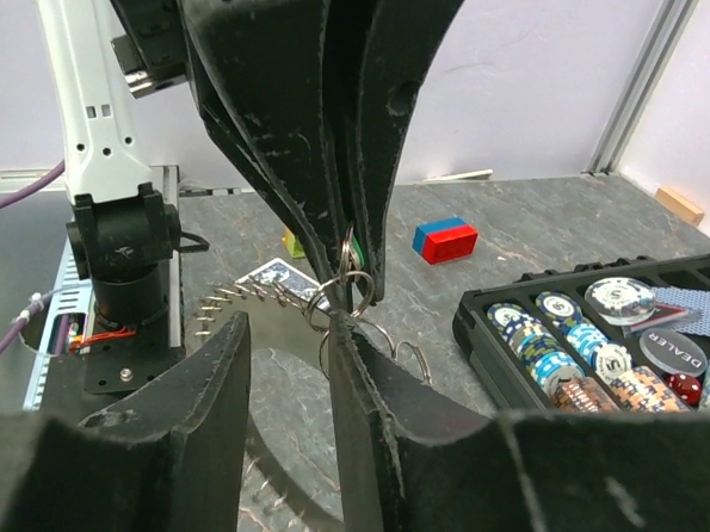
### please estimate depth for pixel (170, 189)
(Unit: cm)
68.0

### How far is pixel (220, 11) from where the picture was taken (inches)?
2.9

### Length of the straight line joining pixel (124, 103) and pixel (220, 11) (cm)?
33.4

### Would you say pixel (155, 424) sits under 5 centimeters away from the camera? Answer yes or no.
No.

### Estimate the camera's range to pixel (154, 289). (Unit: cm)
45.5

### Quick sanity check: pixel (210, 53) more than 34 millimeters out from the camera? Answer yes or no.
Yes.

